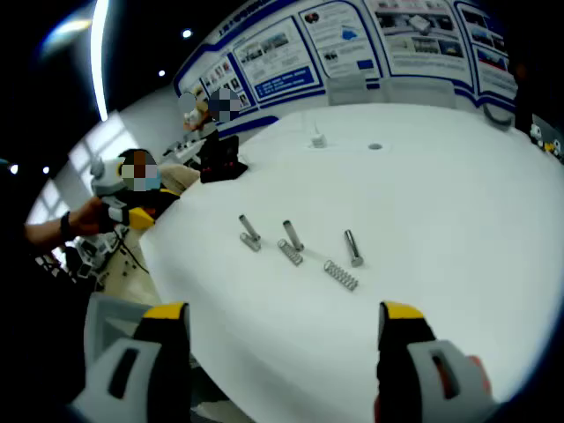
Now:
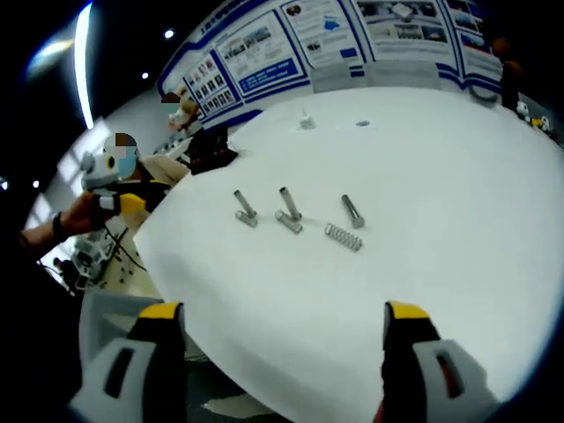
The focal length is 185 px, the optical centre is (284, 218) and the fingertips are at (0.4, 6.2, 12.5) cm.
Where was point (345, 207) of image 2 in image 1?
[346, 243]
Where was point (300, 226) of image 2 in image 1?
[301, 258]
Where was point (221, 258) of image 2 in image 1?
[224, 279]
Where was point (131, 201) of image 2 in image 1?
[140, 217]
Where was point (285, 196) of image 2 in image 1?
[289, 228]
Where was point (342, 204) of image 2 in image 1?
[344, 240]
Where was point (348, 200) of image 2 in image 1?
[350, 236]
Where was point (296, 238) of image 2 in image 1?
[296, 269]
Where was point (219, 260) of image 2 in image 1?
[222, 281]
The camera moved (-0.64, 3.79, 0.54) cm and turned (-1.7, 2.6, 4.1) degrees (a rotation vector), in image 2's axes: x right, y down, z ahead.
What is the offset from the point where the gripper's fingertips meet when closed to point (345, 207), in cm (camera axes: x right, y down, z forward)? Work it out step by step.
In image 1: (346, 243)
Lens distortion: small
With the camera's turn undone = (346, 243) rotated by (1.7, -2.6, -4.1) degrees = (338, 233)
Disparity in y = 233 - 207 = 26 px
Pixels from centre = 233 - 218 = 15 px
Depth = (focal length × move down - pixels from centre × move ahead) / disparity = (185 × 3.79 - 15 × 0.54) / 26 = (701.15 - 8.1) / 26 = 693.05 / 26 = 26.7 cm
Right of the camera ≈ 9.0 cm
Down from the camera ≈ -1.6 cm
Offset = (right, down, depth) - fingertips = (9.0, -1.6, 26.7) - (0.4, 6.2, 12.5) = (8.6, -7.8, 14.2) cm
Would closing now pinch that exact spot? no
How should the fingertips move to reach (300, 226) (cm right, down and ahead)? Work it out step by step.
In image 1: (301, 258)
Lens distortion: small
With the camera's turn undone = (301, 258) rotated by (1.7, -2.6, -4.1) degrees = (295, 251)
Disparity in y = 251 - 226 = 25 px
Pixels from centre = 251 - 218 = 33 px
Depth = (focal length × move down - pixels from centre × move ahead) / disparity = (185 × 3.79 - 33 × 0.54) / 25 = (701.15 - 17.82) / 25 = 683.33 / 25 = 27.3 cm
Right of the camera = (x - centre x) × depth / focal length = (300 - 284) × 27.3 / 185 = 2.4 cm
Down from the camera = (y - centre y) × depth / focal length = (226 - 218) × 27.3 / 185 = 1.2 cm
Offset = (right, down, depth) - fingertips = (2.4, 1.2, 27.3) - (0.4, 6.2, 12.5) = (2.0, -5.0, 14.8) cm
Would closing now pinch that exact spot? no
